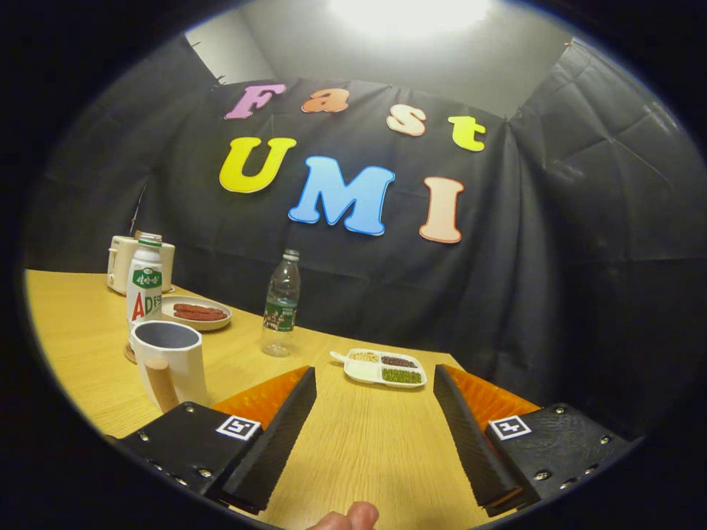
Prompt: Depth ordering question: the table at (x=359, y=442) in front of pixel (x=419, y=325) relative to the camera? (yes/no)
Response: yes

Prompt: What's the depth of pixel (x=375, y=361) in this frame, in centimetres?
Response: approximately 42.0 centimetres

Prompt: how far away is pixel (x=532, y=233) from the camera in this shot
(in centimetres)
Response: approximately 65.4 centimetres

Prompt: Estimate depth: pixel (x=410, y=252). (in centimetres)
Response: approximately 82.6 centimetres

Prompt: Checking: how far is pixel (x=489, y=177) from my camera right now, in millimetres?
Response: approximately 822 millimetres

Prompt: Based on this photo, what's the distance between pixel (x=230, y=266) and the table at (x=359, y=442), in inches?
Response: approximately 32.3 inches

